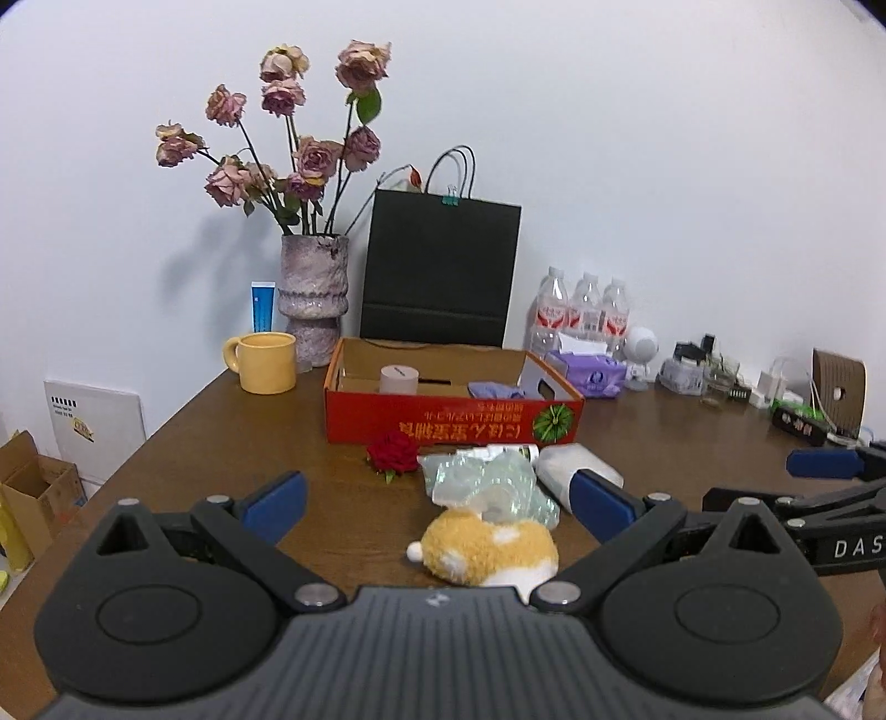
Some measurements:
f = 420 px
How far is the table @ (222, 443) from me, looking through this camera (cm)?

44.6 cm

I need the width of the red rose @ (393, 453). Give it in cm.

5.6 cm

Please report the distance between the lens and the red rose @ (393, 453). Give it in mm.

437 mm

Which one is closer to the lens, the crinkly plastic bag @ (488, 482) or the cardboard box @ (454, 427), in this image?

the crinkly plastic bag

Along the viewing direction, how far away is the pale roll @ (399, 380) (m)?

0.581 m

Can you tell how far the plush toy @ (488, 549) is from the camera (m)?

0.274 m

